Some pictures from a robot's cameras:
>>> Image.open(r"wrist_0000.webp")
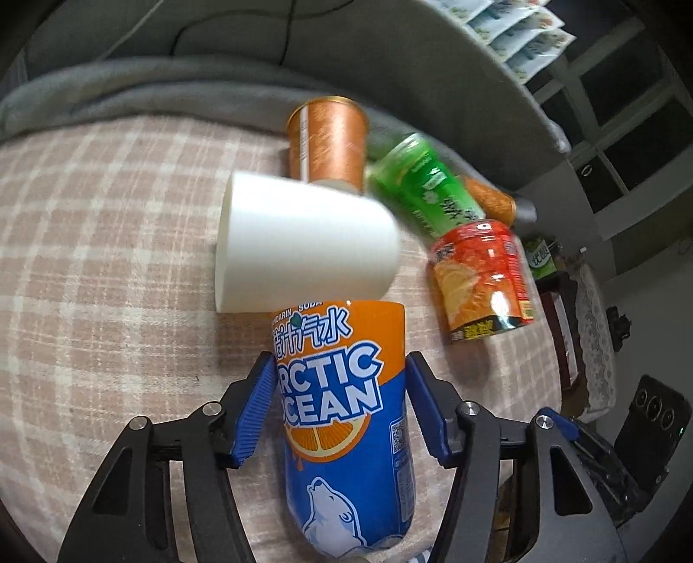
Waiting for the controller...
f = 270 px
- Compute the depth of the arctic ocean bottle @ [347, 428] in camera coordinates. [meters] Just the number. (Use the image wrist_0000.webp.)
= 0.085
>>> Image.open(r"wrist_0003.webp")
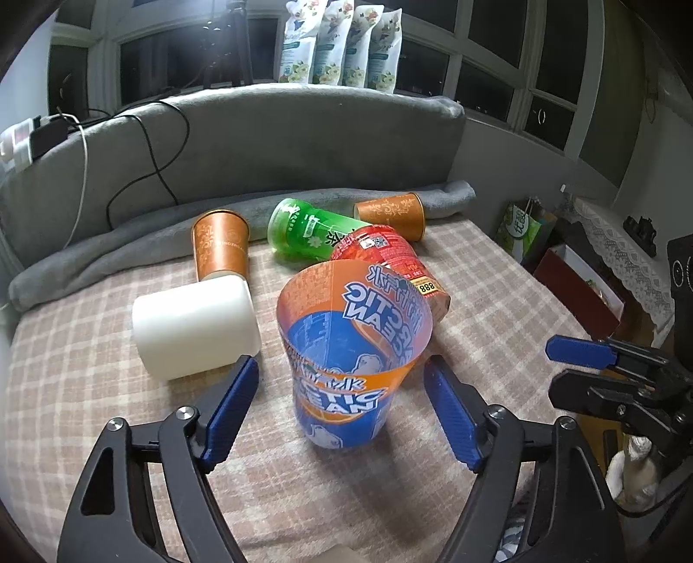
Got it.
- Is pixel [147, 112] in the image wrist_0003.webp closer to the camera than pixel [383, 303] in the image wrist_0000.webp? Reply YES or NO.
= NO
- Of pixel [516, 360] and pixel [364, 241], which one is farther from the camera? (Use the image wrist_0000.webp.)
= pixel [516, 360]
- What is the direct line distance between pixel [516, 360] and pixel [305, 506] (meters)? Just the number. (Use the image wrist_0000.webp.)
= 0.310
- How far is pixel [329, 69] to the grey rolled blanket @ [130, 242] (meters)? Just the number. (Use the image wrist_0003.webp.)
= 0.466
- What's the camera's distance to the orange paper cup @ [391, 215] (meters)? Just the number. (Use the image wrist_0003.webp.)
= 0.324
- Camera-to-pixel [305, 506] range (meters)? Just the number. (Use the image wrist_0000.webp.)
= 0.082
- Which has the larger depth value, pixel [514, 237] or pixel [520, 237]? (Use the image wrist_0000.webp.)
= pixel [520, 237]
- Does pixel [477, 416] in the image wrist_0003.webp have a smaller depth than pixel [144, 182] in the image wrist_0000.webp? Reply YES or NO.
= YES
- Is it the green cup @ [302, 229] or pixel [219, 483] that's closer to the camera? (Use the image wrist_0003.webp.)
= pixel [219, 483]
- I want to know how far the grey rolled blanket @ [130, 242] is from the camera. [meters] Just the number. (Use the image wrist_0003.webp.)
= 0.265
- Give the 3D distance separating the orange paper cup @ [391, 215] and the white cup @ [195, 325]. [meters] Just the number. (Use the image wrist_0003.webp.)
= 0.258
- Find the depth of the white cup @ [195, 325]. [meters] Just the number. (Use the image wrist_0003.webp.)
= 0.167
